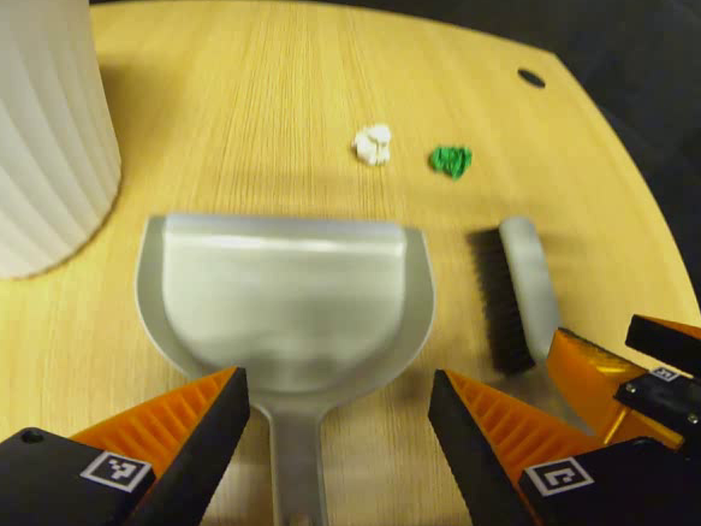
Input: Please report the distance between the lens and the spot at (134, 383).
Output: Depth: 18.6 cm.
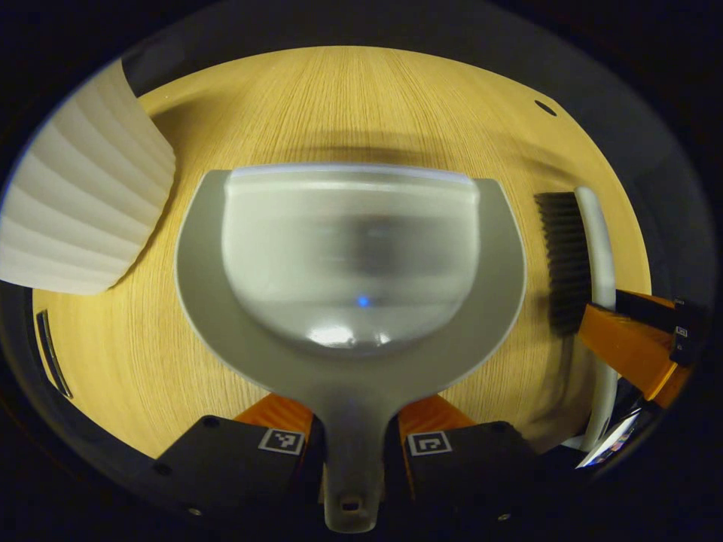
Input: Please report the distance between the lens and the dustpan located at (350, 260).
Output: Depth: 14.6 cm.
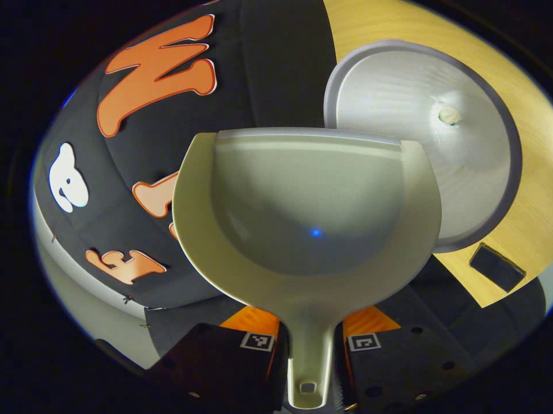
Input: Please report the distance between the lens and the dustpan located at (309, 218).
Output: Depth: 16.8 cm.
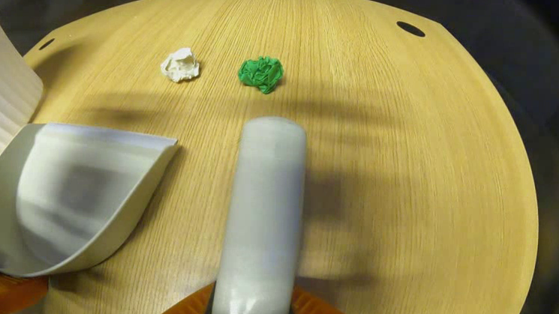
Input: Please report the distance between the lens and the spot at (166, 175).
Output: Depth: 16.7 cm.
